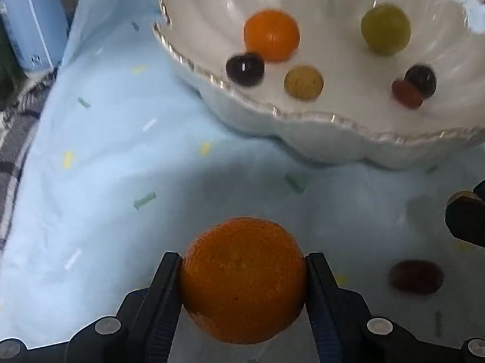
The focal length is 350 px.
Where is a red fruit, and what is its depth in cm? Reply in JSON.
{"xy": [405, 94], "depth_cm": 24.6}
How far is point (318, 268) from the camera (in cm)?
10.7
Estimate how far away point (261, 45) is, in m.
0.27
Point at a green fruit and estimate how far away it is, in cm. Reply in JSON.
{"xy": [384, 28], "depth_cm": 27.5}
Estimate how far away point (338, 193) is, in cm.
20.6
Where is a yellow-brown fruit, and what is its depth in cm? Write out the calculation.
Pixel: (303, 81)
Edge pixels: (287, 74), (321, 91)
Apparent size = sqrt((321 - 287)**2 + (91 - 74)**2) = 38 px
Physical size ~ 2.7 cm
Distance = focal length * physical size / apparent size = 350 * 2.7 / 38 = 24.9 cm
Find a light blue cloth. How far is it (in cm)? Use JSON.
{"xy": [111, 151], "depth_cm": 22.2}
